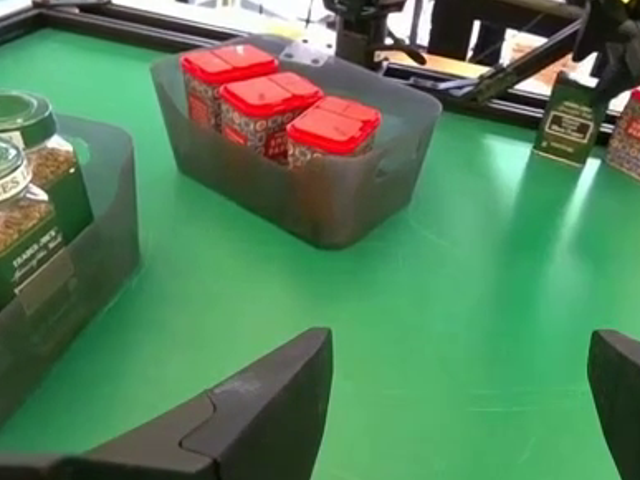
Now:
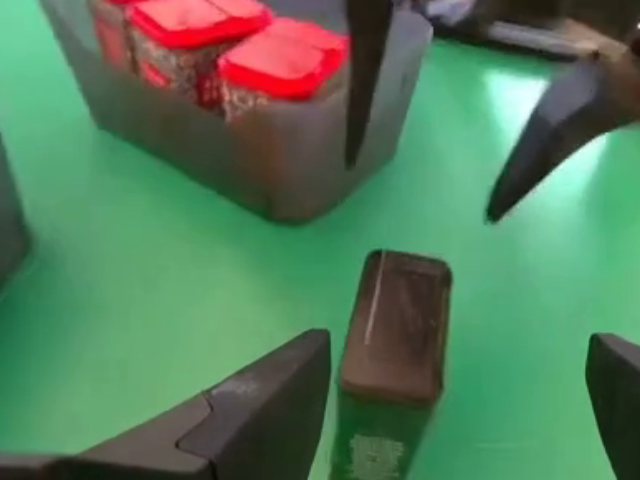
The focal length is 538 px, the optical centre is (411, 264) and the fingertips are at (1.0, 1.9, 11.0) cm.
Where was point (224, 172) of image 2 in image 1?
[281, 209]
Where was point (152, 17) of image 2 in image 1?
[238, 95]
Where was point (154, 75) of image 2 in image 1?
[235, 136]
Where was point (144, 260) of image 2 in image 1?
[220, 273]
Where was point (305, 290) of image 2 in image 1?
[339, 302]
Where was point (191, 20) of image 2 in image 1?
[266, 97]
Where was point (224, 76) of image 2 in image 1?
[289, 138]
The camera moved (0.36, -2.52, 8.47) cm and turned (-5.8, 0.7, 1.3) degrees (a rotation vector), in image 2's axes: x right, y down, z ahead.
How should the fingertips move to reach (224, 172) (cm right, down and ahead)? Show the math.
Same point in image 1: (281, 209)
Lens distortion: small
With the camera's turn undone = (281, 209) rotated by (5.8, -0.7, -1.3) degrees = (270, 156)
Shift in x = 270 - 224 = 46 px
Pixels from centre = 270 - 411 = -141 px
Depth = (focal length * move right - pixels from centre * move ahead) / shift = (538 * 0.36 - (-141) * 8.47) / 46 = (193.68 - (-1194.27)) / 46 = 1387.95 / 46 = 30.2 cm
Right of the camera = (x - centre x) * depth / focal length = (224 - 411) * 30.2 / 538 = -10.5 cm
Down from the camera = (y - centre y) * depth / focal length = (172 - 264) * 30.2 / 538 = -5.2 cm
From the fingertips = (right, down, depth) - fingertips = (-10.5, -5.2, 30.2) - (1.0, 1.9, 11.0) = (-11.5, -7.1, 19.2) cm
Between the fingers? no
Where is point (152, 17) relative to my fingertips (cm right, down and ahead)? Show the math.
Same point in image 1: (238, 95)
Lens distortion: small
With the camera's turn undone = (238, 95) rotated by (5.8, -0.7, -1.3) degrees = (219, 36)
Shift in x = 219 - 152 = 67 px
Pixels from centre = 219 - 411 = -192 px
Depth = (focal length * move right - pixels from centre * move ahead) / shift = (538 * 0.36 - (-192) * 8.47) / 67 = (193.68 - (-1626.24)) / 67 = 1819.92 / 67 = 27.2 cm
Right of the camera: about -13.2 cm
Down from the camera: about -12.6 cm
From the fingertips = (right, down, depth) - fingertips = (-13.2, -12.6, 27.2) - (1.0, 1.9, 11.0) = (-14.2, -14.5, 16.2) cm
Between the fingers? no
